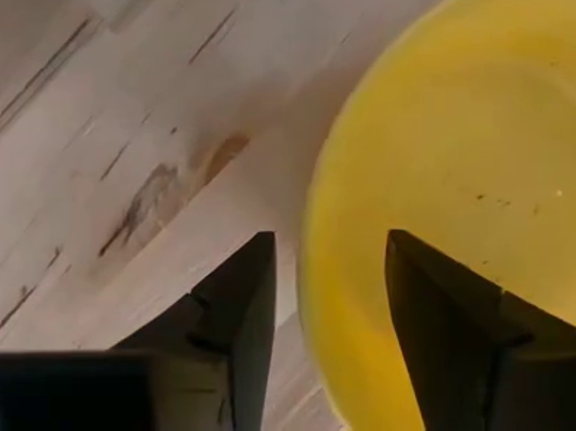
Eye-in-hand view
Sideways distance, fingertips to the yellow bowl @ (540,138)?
65 millimeters to the right, more or less.

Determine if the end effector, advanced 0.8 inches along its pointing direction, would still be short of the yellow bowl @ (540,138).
Yes.

